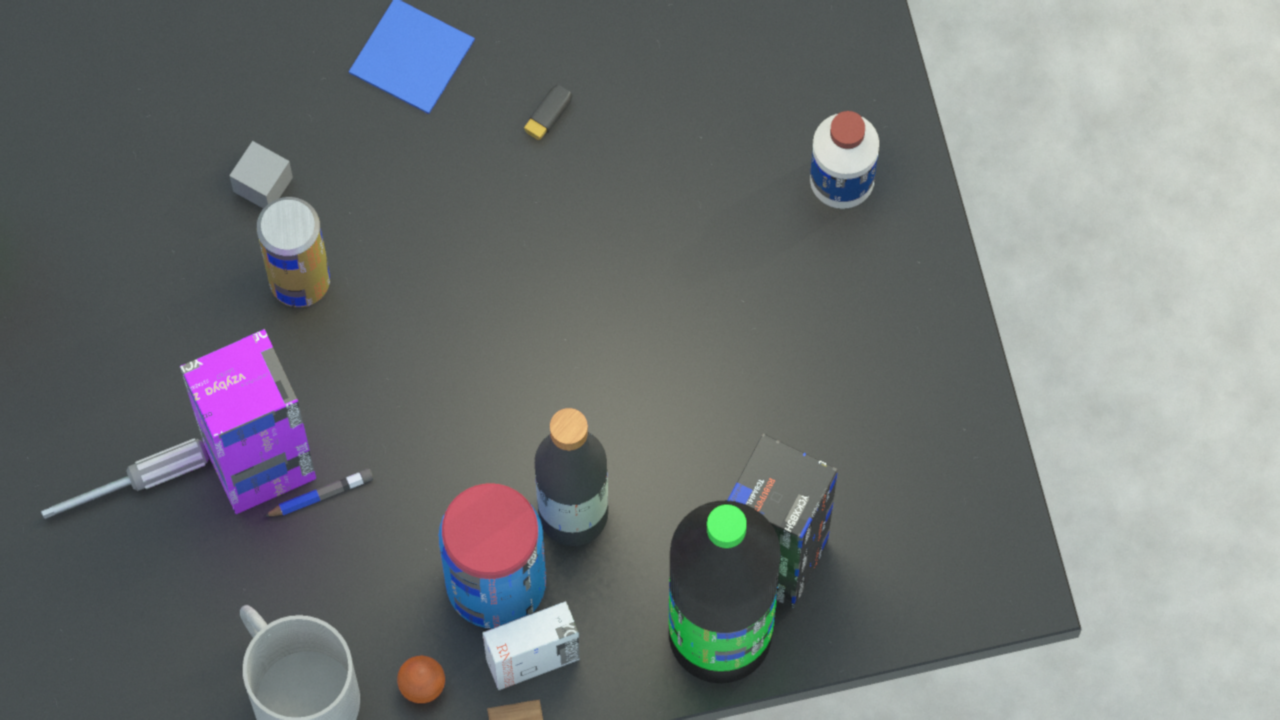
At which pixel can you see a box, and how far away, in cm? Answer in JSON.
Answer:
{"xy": [532, 645], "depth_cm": 350.0}

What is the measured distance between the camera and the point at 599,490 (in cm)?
350.9

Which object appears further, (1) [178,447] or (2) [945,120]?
(2) [945,120]

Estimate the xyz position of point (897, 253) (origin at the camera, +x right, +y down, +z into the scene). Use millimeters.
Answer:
(225, -93, 3706)

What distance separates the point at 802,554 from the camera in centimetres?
346.7

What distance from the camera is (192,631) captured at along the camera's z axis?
3592 millimetres

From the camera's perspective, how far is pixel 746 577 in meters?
3.341

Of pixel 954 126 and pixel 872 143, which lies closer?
pixel 872 143

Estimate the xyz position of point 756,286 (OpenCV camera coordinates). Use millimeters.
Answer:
(101, -64, 3696)

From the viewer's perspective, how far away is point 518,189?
3727 millimetres

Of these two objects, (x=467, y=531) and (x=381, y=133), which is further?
(x=381, y=133)

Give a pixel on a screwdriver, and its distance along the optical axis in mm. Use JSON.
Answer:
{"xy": [145, 473], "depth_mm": 3616}

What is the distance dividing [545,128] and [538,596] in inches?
17.07

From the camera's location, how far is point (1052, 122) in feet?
15.352

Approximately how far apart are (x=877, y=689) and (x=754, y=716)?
13.3cm

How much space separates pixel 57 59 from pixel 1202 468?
141.5 centimetres

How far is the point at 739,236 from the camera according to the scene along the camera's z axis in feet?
12.177

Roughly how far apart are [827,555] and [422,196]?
48.1 centimetres

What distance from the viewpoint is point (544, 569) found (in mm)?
3557
